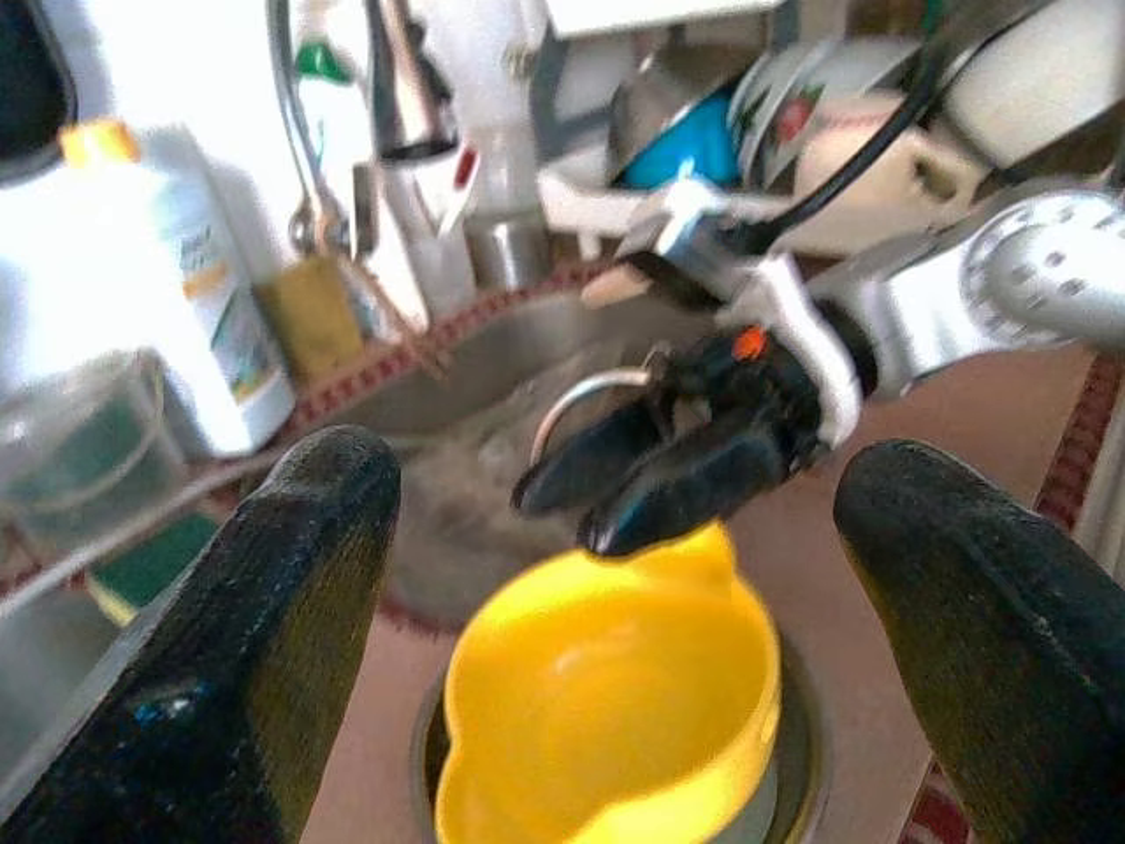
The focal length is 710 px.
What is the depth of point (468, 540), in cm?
56.2
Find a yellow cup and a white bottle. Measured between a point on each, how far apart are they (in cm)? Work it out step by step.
Yellow cup: pixel (616, 686), depth ≈ 26.4 cm
White bottle: pixel (166, 259), depth ≈ 44.1 cm
Offset in the image plane ≈ 33.5 cm
Depth offset = 44.1 - 26.4 = 17.7 cm
Straight-line distance = √(offset in the image plane² + depth offset²) = √(33.5² + 17.7²) = 37.9 cm
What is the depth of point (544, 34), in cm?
71.5
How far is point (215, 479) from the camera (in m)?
0.477
